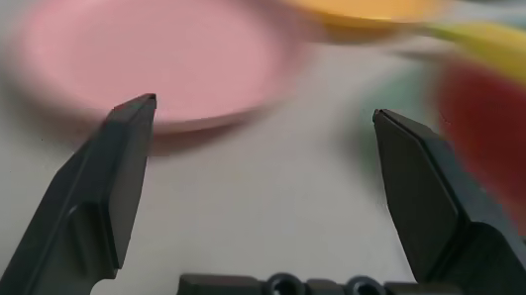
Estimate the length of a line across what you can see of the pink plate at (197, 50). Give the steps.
Actual size ≈ 19.1 cm
Opposite edges: (22, 21), (300, 67)
Size in pixels = √((300 − 22)² + (67 − 21)²) = 282 px
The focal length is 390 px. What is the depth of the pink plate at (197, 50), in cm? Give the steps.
Distance = focal length × actual size ÷ size in pixels = 390 × 19.1 ÷ 282 = 26.4 cm
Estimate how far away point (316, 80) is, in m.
0.261
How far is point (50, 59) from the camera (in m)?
0.251
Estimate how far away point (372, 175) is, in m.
0.204
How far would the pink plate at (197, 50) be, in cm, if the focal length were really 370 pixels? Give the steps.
Distance = focal length × actual size ÷ size in pixels = 370 × 19.1 ÷ 282 = 25.1 cm
